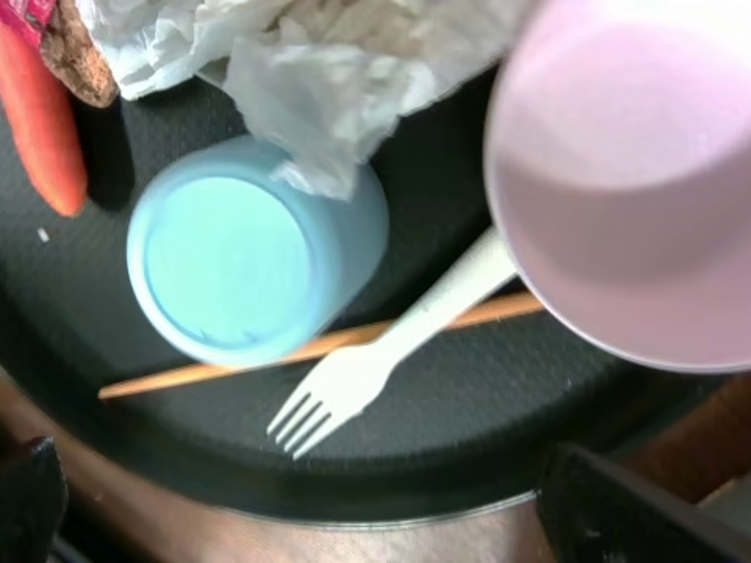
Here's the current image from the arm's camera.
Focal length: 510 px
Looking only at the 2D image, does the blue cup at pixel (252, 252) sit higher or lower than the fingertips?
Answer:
higher
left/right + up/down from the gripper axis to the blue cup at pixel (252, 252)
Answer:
left by 0.013 m / up by 0.024 m
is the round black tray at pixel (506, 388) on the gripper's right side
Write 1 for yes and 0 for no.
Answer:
1
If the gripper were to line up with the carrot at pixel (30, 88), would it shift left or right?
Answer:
left
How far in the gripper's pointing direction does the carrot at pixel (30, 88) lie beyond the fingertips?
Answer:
0.136 m
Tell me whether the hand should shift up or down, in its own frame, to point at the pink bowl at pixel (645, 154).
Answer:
up
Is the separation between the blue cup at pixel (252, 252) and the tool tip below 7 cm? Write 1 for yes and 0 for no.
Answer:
1
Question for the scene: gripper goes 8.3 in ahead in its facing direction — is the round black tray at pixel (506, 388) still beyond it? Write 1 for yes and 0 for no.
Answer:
0
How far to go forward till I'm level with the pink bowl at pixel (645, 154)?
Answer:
0.107 m
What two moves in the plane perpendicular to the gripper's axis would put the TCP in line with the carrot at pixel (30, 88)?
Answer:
left by 0.106 m / up by 0.058 m
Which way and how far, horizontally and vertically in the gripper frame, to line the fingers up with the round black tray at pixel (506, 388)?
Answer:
right by 0.082 m / down by 0.055 m
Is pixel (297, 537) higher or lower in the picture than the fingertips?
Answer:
lower
